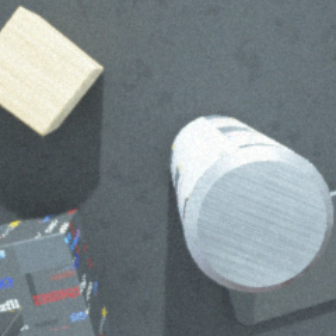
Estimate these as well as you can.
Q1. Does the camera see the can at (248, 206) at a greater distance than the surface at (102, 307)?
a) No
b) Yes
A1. a

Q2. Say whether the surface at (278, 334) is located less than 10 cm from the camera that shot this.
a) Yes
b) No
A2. b

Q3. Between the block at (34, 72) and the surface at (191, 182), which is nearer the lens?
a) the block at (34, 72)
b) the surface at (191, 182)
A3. b

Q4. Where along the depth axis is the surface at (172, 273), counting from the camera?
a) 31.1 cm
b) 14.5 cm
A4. a

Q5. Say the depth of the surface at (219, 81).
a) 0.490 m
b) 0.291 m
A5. b

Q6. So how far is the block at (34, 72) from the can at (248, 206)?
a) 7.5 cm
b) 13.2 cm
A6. b

